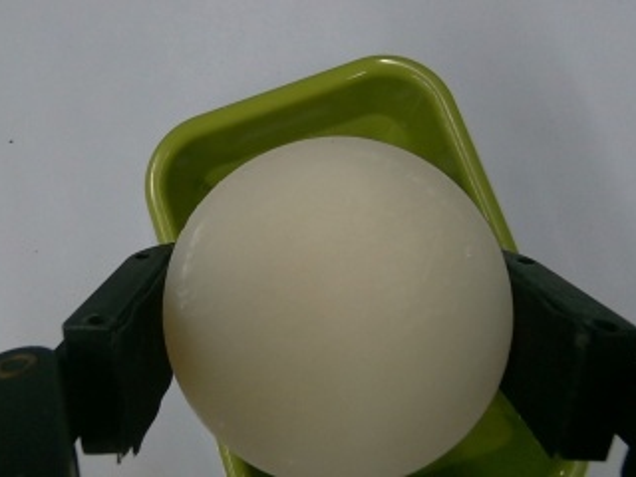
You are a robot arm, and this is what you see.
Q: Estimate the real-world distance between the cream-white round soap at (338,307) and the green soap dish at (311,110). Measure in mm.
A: 77 mm
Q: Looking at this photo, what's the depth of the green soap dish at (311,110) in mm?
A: 131 mm
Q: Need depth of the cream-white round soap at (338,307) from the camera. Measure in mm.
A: 73 mm
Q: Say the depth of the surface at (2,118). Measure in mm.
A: 164 mm
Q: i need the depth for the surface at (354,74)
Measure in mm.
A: 125 mm
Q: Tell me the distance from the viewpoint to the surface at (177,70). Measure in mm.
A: 166 mm
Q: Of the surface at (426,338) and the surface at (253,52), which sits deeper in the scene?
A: The surface at (253,52)
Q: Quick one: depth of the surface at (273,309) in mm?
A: 73 mm
